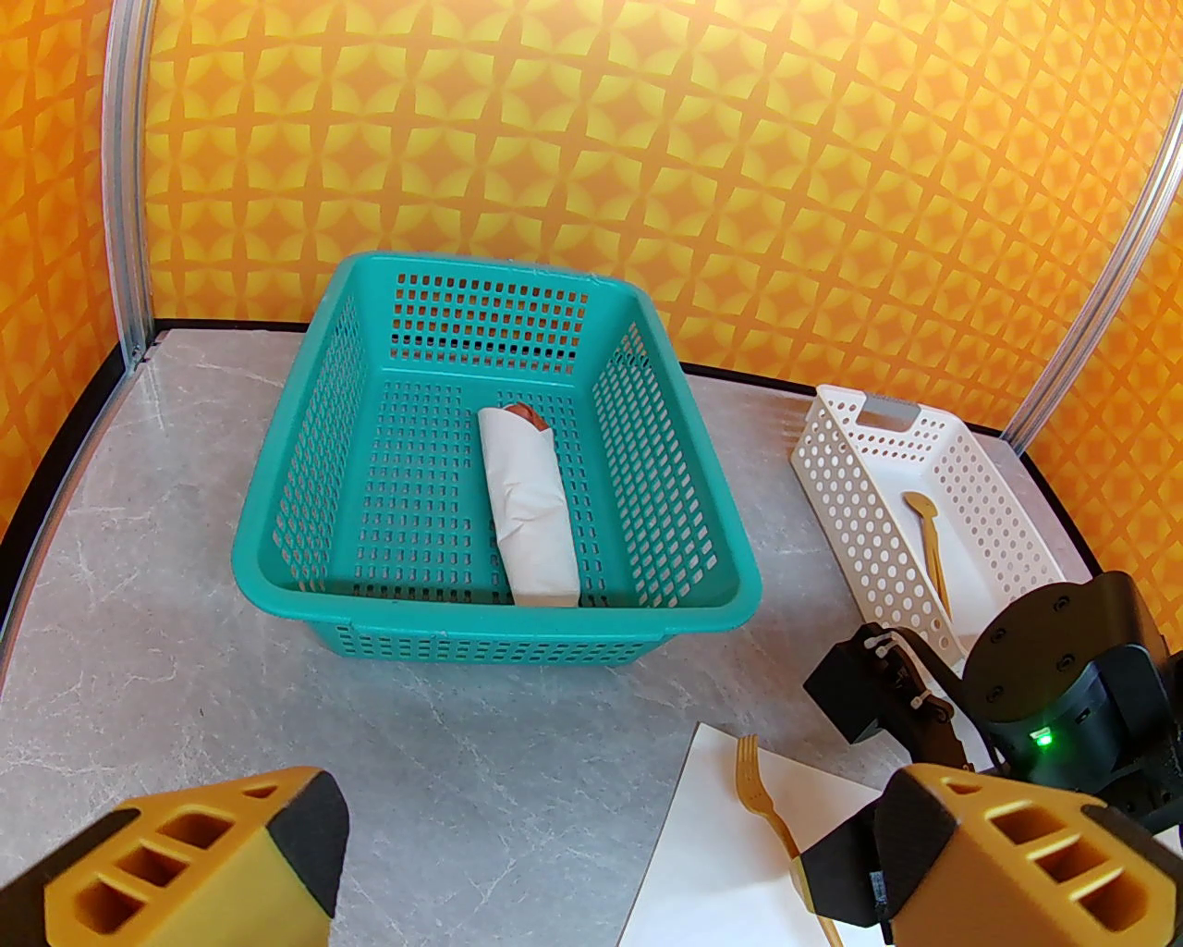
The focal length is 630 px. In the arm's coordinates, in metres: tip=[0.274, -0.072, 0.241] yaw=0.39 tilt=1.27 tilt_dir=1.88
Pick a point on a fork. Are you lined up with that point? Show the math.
Fork: pixel (750, 787)
Where the gripper would land if lowered vertically: (461, 911)
Error right in the image ≈ 0.169 m
Error up in the image ≈ 0.077 m
Image right, in the arm's axes = (cos(yaw), sin(yaw)) = (cos(0.39), sin(0.39)) = (0.925, 0.380)
Image up, in the arm's axes = (-sin(yaw), cos(yaw)) = (-0.380, 0.925)
Move = error right × image right + error up × image up = 0.169 × (0.925, 0.380) + 0.077 × (-0.380, 0.925) = (0.127, 0.135) m
Goal = tip + move = (0.274, -0.072) + (0.127, 0.135) = (0.401, 0.063) m
Length of the move = √(0.127² + 0.135²) = 0.185 m
Lined up (within 0.02 m)? 0.185 ≥ 0.02, so no
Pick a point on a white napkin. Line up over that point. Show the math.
White napkin: pixel (523, 478)
Where the gripper would land if lowered vertically: (461, 911)
Error right in the image ≈ 0.019 m
Error up in the image ≈ 0.279 m
Image right, in the arm's axes = (cos(yaw), sin(yaw)) = (cos(0.39), sin(0.39)) = (0.925, 0.380)
Image up, in the arm's axes = (-sin(yaw), cos(yaw)) = (-0.380, 0.925)
Move = error right × image right + error up × image up = 0.019 × (0.925, 0.380) + 0.279 × (-0.380, 0.925) = (-0.088, 0.265) m
Goal = tip + move = (0.274, -0.072) + (-0.088, 0.265) = (0.186, 0.193) m
Length of the move = √((-0.088)² + 0.265²) = 0.279 m
Lined up before moving (within 0.02 m)? 0.279 ≥ 0.02, so no
